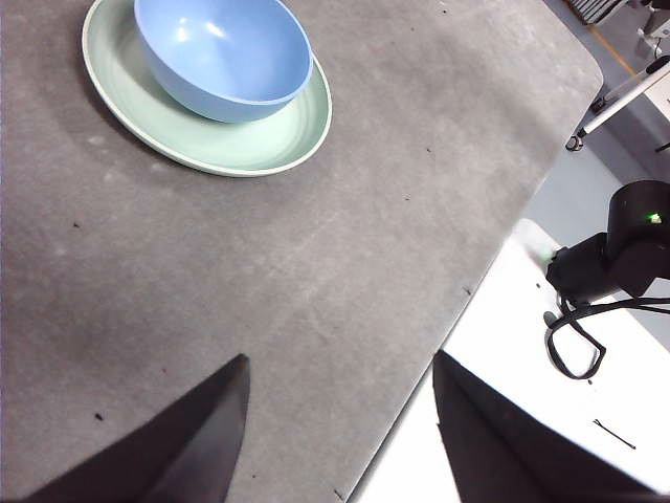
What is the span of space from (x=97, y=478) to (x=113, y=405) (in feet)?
0.768

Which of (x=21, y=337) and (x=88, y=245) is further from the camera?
(x=88, y=245)

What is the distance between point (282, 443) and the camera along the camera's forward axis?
314 mm

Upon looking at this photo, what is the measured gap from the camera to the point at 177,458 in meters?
0.080

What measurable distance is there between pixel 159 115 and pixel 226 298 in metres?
0.153

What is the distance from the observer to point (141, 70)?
38.0 centimetres

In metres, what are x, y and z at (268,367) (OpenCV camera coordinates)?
(-0.052, 0.080, 0.330)

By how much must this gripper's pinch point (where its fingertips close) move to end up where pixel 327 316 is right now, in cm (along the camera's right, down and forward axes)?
(-1.3, 2.1, 24.6)

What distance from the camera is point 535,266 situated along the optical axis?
512 millimetres

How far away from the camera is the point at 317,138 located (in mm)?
411

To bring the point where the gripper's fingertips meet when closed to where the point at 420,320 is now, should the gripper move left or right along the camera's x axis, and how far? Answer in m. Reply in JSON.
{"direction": "right", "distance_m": 0.066}

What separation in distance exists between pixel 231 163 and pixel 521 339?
0.312 m

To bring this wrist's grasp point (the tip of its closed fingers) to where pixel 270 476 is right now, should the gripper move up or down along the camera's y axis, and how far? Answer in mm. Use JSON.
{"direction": "down", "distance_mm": 112}

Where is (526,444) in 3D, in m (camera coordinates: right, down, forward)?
(0.030, 0.031, 0.078)

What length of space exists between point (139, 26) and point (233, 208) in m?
0.137

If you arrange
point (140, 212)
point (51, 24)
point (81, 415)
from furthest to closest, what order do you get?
point (51, 24) > point (140, 212) > point (81, 415)

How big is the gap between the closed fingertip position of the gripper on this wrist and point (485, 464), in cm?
4.5

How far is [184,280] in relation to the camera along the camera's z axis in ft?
1.074

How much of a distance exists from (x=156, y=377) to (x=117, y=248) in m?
0.089

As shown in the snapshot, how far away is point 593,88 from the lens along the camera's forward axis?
2.558 feet

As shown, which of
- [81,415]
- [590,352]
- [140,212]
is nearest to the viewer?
[81,415]

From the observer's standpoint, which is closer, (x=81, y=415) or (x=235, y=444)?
(x=235, y=444)

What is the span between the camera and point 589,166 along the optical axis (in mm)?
2210

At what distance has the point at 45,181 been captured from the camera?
311 mm

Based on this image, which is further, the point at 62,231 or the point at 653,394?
the point at 653,394

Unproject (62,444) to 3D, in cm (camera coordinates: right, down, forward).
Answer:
(-15.2, 10.4, 25.9)

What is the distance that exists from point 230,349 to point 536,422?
26.4 cm
